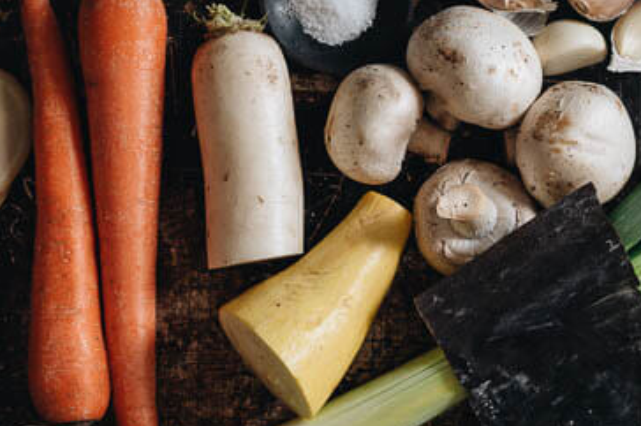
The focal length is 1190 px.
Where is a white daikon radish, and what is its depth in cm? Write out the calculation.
Pixel: (247, 143)
Edge pixels: (228, 7), (257, 259)
Size in the image = sqrt((257 - 228)^2 + (259 - 7)^2) = 254 px
Real size ≈ 9.8 cm
Distance = focal length * real size / size in the image = 1190 * 9.8 / 254 = 45.9 cm
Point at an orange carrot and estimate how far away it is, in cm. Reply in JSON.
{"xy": [125, 178], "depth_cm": 46.9}
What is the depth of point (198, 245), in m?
0.484
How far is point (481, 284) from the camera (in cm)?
45.2
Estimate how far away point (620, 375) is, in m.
0.456
